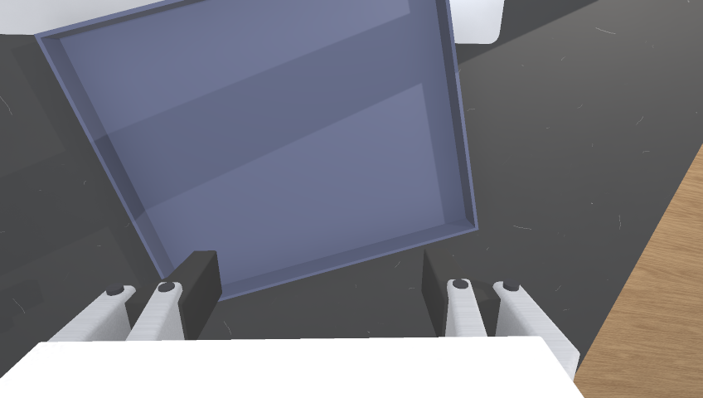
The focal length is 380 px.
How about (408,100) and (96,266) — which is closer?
(408,100)

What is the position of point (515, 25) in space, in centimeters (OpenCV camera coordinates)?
(14.6, -15.5, 34.2)

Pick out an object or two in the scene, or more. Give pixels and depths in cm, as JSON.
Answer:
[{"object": "tray", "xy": [274, 129], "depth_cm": 34.5}]

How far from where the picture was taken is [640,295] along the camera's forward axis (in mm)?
1699

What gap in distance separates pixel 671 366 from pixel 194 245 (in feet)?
8.001

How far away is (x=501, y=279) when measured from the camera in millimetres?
443

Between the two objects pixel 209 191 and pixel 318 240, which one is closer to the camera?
pixel 209 191

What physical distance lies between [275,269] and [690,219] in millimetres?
1891

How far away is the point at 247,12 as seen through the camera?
309 mm

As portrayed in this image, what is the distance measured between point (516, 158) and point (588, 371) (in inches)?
76.47

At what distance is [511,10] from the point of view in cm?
33.7

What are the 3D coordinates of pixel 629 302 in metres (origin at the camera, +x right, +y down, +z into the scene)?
(1.238, 0.459, 1.706)

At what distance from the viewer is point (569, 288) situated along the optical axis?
46.0 cm

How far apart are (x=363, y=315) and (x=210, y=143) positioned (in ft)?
0.818

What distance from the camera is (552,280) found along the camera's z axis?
452mm

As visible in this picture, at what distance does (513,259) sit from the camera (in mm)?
435

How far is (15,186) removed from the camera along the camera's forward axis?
342 millimetres

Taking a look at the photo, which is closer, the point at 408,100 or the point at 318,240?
the point at 408,100
